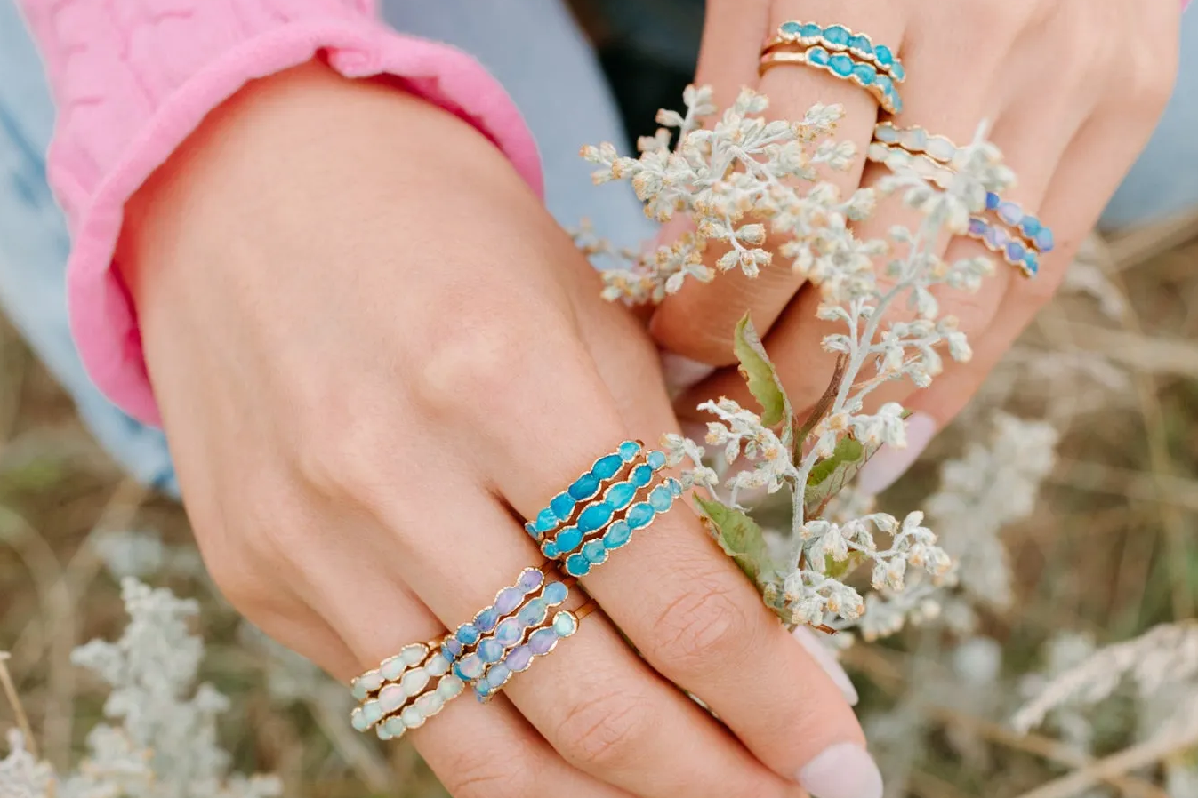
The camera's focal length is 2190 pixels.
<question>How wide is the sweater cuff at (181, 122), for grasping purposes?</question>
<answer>7.0 centimetres.</answer>
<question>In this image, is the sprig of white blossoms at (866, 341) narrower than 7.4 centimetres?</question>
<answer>Yep.</answer>
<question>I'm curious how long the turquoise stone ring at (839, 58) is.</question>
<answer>2.0 centimetres.</answer>
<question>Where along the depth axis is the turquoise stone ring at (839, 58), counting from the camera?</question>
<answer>31.7 centimetres.</answer>
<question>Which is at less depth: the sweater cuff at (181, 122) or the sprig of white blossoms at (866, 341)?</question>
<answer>The sprig of white blossoms.</answer>
